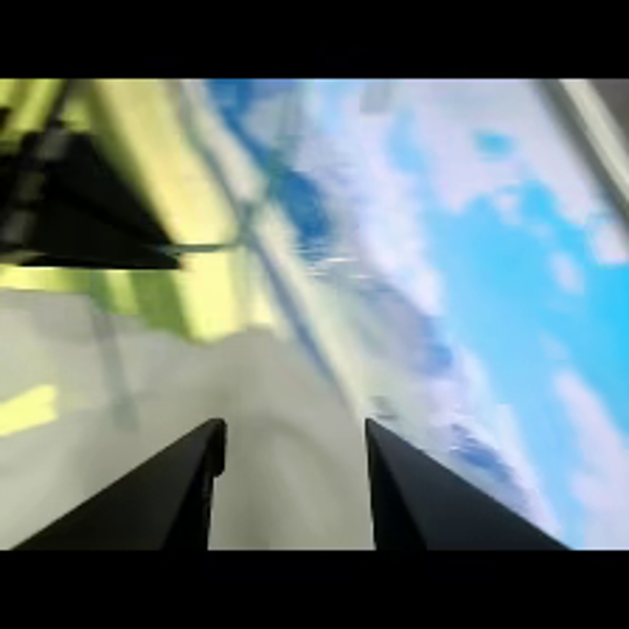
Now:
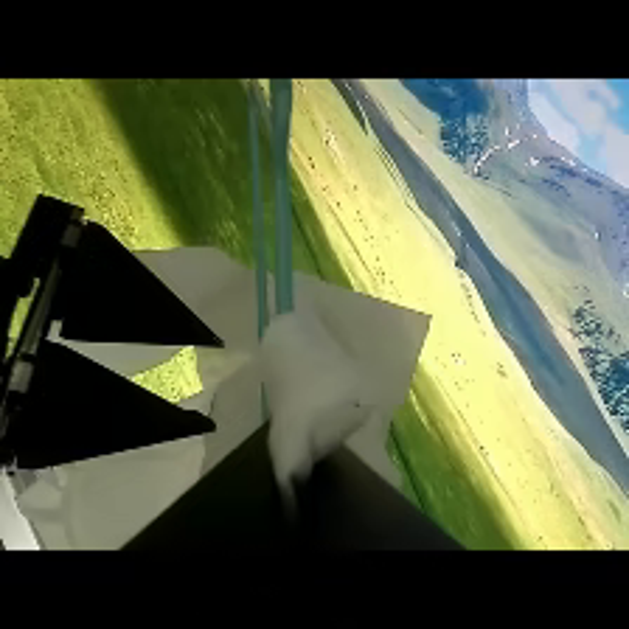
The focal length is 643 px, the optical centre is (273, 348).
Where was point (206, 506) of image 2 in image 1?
on the gripper
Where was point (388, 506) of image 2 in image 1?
on the gripper
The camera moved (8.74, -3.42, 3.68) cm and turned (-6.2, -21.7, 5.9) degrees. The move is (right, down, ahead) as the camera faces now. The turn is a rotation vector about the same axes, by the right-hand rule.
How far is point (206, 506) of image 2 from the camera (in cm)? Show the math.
Match in image 1: it moves with the camera, so can't triangulate
Estimated depth ≈ 14.1 cm
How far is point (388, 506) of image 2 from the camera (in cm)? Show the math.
Match in image 1: it moves with the camera, so can't triangulate
Estimated depth ≈ 14.2 cm
